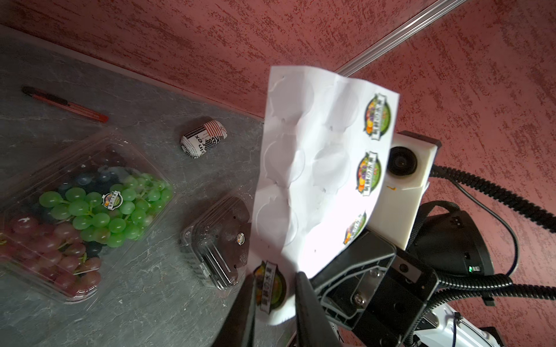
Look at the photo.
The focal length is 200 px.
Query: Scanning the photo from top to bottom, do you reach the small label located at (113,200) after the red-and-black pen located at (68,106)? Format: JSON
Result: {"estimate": "yes"}
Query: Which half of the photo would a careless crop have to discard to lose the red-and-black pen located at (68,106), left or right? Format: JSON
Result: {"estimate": "left"}
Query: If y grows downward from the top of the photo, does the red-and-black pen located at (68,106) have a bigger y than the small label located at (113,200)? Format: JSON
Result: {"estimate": "no"}
